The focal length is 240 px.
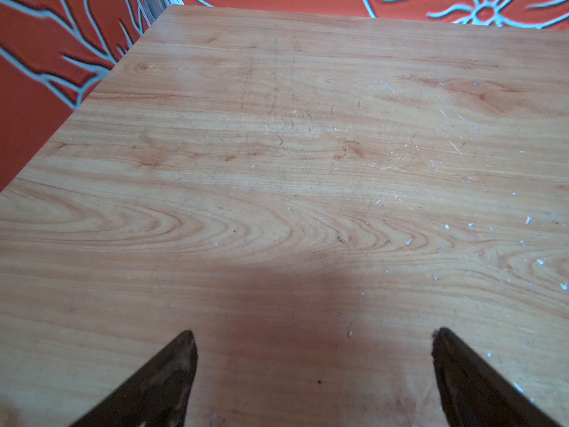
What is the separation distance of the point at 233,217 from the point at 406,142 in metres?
0.169

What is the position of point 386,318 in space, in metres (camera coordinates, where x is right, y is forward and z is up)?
(0.066, 0.148, -0.062)

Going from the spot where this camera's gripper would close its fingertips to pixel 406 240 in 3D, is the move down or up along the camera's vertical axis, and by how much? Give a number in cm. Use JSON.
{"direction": "up", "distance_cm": 2.9}

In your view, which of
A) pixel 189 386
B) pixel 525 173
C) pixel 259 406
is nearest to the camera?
pixel 189 386

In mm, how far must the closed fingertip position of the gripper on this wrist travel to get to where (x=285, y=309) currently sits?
65

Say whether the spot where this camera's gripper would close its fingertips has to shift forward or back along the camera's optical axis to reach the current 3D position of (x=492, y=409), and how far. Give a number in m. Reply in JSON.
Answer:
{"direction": "back", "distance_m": 0.033}

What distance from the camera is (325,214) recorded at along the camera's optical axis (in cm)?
18.7

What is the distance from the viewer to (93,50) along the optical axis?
33.6 cm

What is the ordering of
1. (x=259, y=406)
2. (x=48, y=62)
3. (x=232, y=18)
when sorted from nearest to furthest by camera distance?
(x=259, y=406)
(x=48, y=62)
(x=232, y=18)

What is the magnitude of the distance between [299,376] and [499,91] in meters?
0.326

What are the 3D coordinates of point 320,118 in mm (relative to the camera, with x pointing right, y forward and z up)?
(38, 239, 91)

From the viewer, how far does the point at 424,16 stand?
0.335 metres

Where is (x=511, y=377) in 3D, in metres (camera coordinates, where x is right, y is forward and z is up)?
(0.130, 0.125, -0.088)

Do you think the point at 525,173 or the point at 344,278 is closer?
the point at 344,278

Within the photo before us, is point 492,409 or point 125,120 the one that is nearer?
point 492,409

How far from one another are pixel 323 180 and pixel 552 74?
30.9 cm

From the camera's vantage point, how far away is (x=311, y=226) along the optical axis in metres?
0.184

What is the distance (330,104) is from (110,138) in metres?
0.221

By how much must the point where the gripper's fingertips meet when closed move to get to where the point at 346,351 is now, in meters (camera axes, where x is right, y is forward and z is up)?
(0.028, 0.048, -0.030)

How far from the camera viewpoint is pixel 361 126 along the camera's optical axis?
9.03 inches

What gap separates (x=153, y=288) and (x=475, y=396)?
18.1cm

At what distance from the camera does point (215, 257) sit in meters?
0.181

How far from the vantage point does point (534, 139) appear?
0.200m

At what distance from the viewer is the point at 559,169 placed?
182 mm

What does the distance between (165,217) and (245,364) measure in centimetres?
12.0

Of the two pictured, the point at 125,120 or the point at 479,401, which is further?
the point at 125,120

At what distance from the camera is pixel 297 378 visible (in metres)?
0.140
